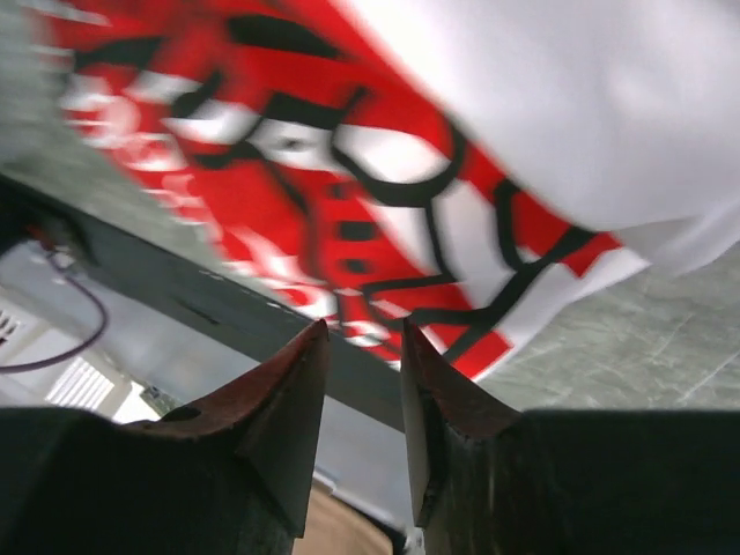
The spot at (x=497, y=150) is how far from the camera? Use inches.
4.3 inches
how far between the spot at (x=446, y=378) and the spot at (x=523, y=275)
Use inches.
1.9 inches
Camera-to-spot at (x=446, y=378) range? Use inches.
3.8 inches
